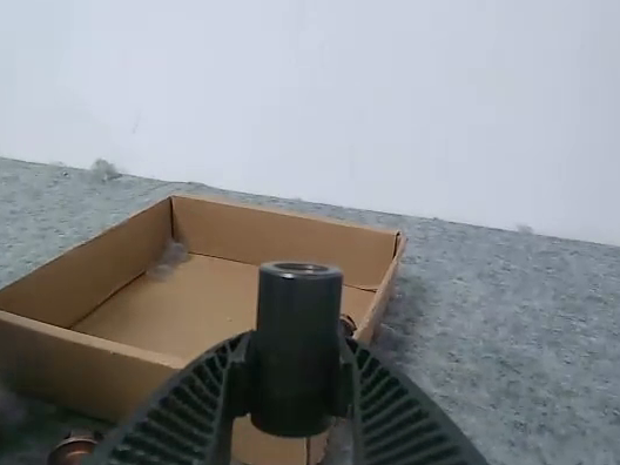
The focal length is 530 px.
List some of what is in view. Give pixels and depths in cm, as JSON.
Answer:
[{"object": "black sleeve", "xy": [296, 309], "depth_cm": 10.8}]

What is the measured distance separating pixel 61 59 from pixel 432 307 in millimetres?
429

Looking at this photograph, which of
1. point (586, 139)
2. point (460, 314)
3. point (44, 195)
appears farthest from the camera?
point (44, 195)

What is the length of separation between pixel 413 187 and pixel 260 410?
34.3 centimetres

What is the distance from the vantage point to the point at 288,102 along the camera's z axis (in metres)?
0.447

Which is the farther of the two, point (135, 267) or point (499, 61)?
point (499, 61)

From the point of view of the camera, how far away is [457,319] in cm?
28.9

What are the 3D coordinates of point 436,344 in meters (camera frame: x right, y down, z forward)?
(0.065, 0.058, 0.269)

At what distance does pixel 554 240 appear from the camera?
0.393m

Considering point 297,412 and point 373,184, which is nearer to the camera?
point 297,412

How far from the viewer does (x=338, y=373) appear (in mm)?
111

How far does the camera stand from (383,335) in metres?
0.276

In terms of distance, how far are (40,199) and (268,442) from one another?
374 mm

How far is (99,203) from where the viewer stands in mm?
458

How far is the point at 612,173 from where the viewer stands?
0.375m

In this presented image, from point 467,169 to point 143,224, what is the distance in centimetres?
24.5

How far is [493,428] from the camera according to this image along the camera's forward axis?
214 millimetres

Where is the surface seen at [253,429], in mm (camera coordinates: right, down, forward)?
(-20, 69, 187)
